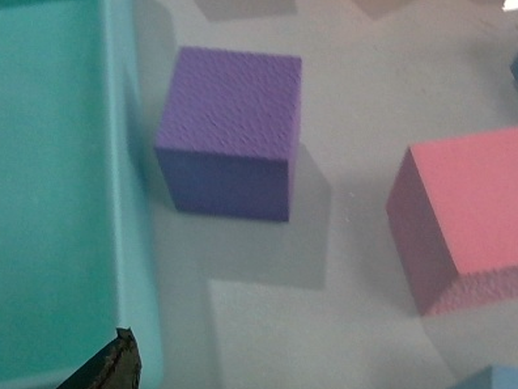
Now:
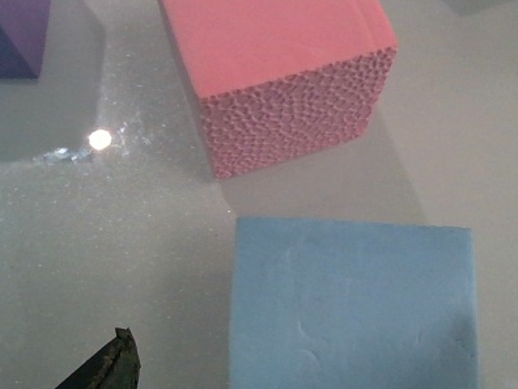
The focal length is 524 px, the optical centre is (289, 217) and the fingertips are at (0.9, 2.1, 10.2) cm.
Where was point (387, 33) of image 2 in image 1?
out of view
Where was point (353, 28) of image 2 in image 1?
out of view
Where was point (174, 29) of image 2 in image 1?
[438, 221]
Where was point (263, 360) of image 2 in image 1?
out of view
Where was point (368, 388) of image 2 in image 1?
out of view
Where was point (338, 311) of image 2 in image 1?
out of view
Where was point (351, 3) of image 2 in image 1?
out of view
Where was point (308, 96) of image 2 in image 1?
out of view
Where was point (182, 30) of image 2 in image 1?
[443, 224]
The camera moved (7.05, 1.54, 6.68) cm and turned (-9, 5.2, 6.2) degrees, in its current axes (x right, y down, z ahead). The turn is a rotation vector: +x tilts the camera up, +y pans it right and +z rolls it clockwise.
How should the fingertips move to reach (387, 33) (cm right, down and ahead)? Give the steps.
Same point in image 1: out of view, so can't triangulate
Estimated depth ≈ 14.7 cm
Right of the camera = (x - centre x) * depth / focal length = (387 - 289) * 14.7 / 524 = 2.7 cm
Down from the camera = (y - centre y) * depth / focal length = (33 - 217) * 14.7 / 524 = -5.2 cm
From the fingertips = (right, down, depth) - fingertips = (2.7, -5.2, 14.7) - (0.9, 2.1, 10.2) = (1.8, -7.3, 4.5) cm
Between the fingers? no
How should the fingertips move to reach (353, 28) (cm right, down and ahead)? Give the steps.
Same point in image 1: out of view, so can't triangulate
Estimated depth ≈ 14.6 cm
Right of the camera = (x - centre x) * depth / focal length = (353 - 289) * 14.6 / 524 = 1.8 cm
Down from the camera = (y - centre y) * depth / focal length = (28 - 217) * 14.6 / 524 = -5.3 cm
From the fingertips = (right, down, depth) - fingertips = (1.8, -5.3, 14.6) - (0.9, 2.1, 10.2) = (0.9, -7.4, 4.4) cm
Between the fingers? no
